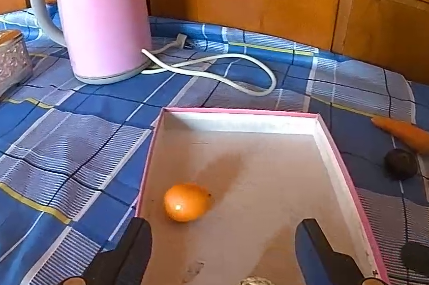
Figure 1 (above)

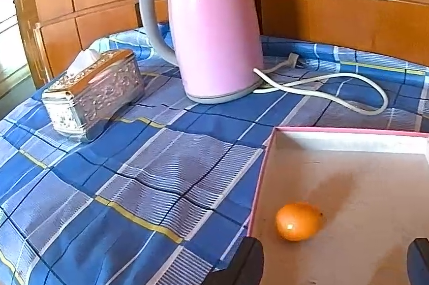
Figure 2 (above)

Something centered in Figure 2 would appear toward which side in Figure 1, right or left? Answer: left
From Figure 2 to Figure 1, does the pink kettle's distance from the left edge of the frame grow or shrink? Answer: shrink
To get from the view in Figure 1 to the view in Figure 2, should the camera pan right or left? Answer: left
